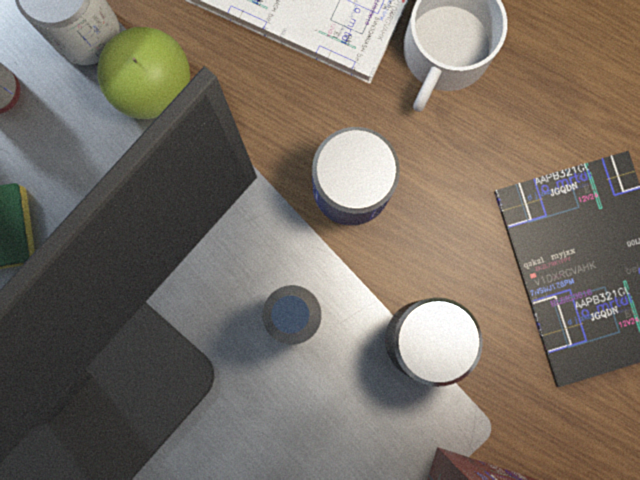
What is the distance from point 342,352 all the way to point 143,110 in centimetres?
28.9

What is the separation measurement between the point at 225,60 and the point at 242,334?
264 millimetres

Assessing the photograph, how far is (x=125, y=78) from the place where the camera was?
846 millimetres

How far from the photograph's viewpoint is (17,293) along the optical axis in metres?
0.449

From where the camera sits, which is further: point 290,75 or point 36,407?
point 290,75

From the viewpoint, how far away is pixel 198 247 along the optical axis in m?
0.908

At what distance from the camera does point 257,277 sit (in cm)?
90.6

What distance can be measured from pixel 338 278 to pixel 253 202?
0.356 ft

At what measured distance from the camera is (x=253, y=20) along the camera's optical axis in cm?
90.3

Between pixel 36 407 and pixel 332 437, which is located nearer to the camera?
pixel 36 407

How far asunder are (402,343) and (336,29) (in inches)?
12.18

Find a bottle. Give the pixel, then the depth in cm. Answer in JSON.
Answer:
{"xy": [291, 314], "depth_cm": 75.5}

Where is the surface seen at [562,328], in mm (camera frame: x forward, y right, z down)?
(891, 226, 82)

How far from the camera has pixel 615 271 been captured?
0.896 meters

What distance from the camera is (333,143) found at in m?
0.806

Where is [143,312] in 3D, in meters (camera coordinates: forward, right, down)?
(0.893, -0.165, 0.068)

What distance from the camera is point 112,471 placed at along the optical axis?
2.888 feet

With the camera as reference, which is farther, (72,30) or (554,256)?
(554,256)
